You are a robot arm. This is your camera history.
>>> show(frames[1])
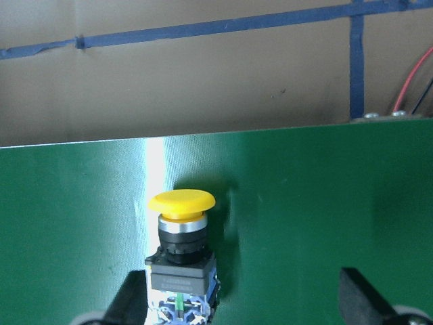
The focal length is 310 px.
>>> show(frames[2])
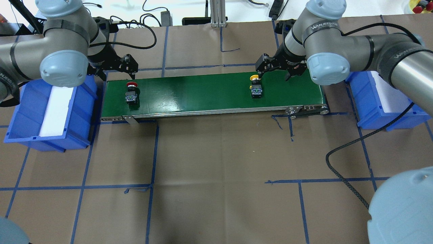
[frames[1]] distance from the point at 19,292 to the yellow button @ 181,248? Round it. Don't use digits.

Fifteen centimetres

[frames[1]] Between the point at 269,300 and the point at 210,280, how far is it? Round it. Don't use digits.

Four centimetres

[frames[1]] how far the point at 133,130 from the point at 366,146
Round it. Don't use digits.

Nineteen centimetres

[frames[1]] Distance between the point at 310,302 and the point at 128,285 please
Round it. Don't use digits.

Twelve centimetres

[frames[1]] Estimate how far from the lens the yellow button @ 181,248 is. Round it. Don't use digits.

Eighteen centimetres

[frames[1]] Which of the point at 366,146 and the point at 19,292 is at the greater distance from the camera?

The point at 19,292

